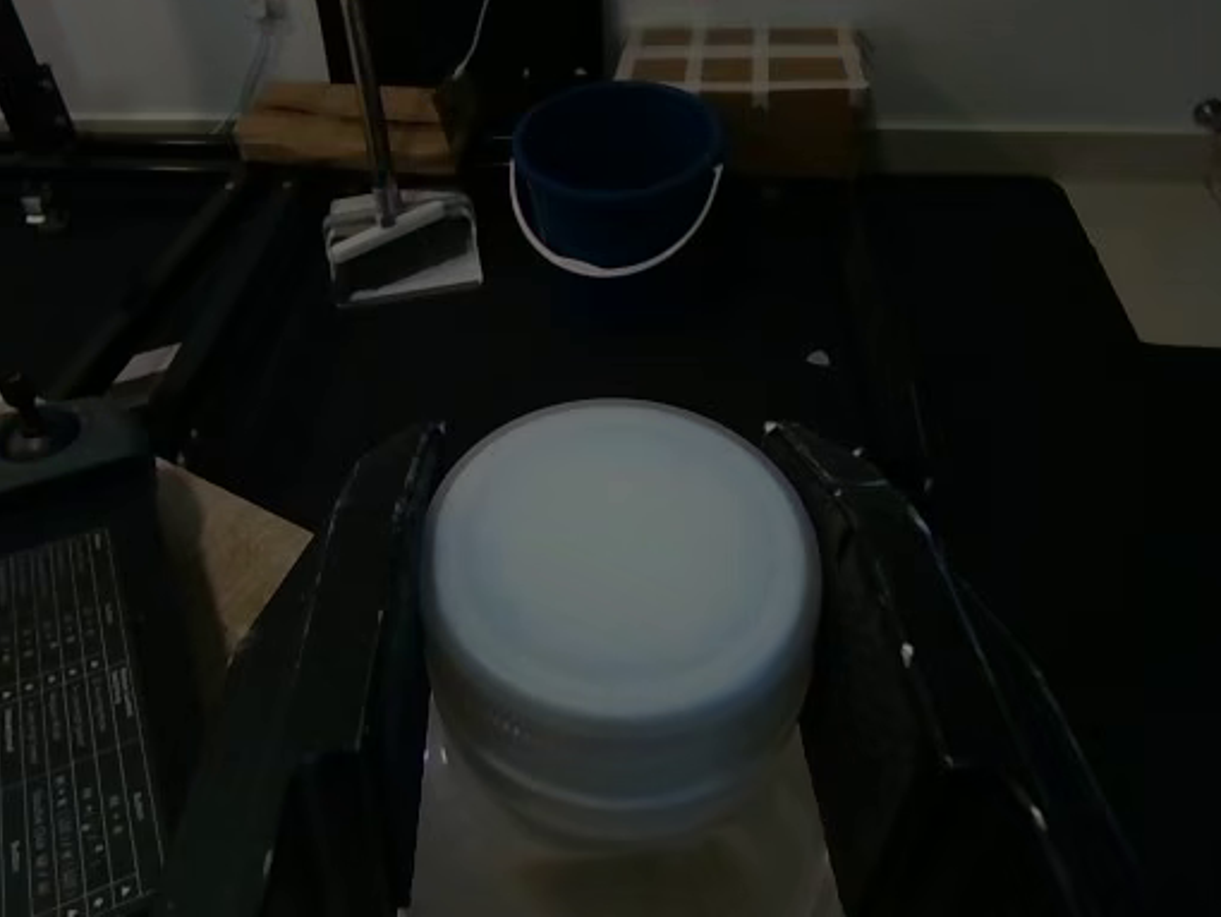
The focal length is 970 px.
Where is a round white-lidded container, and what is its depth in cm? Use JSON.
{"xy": [623, 556], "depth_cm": 8.0}
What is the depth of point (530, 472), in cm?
8.9
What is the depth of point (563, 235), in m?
1.167
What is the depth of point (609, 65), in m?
1.449
